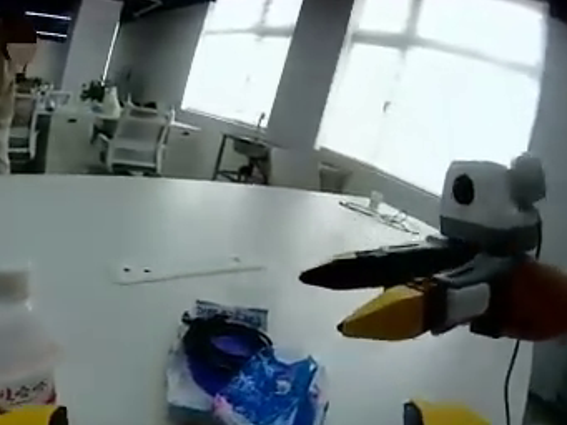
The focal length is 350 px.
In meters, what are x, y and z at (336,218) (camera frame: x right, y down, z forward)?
(0.201, 0.019, 1.312)

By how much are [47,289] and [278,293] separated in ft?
1.23

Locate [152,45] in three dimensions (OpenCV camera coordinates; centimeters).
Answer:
(-202.6, -280.4, 497.8)

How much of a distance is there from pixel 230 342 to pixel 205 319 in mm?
48

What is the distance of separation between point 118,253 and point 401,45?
9.326ft

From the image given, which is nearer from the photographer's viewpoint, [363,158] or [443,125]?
[443,125]

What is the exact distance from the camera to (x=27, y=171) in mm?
2489

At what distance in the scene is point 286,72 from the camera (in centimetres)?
330.3

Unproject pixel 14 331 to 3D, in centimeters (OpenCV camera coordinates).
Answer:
(-14.4, 6.1, 13.9)

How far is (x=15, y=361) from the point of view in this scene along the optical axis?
0.14 m

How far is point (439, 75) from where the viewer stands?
2399 millimetres

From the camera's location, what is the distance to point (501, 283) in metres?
0.21

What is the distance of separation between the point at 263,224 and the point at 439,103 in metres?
2.13

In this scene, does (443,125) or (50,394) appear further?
(443,125)

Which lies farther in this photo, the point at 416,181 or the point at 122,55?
the point at 122,55

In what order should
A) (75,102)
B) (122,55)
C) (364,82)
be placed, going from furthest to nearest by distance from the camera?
(122,55), (75,102), (364,82)

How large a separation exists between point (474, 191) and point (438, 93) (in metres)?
2.60

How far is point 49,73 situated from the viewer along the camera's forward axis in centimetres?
470.8

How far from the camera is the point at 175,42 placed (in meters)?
4.55

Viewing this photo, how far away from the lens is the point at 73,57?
14.403 feet

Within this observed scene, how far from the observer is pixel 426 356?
1.741ft

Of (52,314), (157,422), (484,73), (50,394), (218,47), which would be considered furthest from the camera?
(218,47)

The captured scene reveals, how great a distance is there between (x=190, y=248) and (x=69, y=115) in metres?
2.70
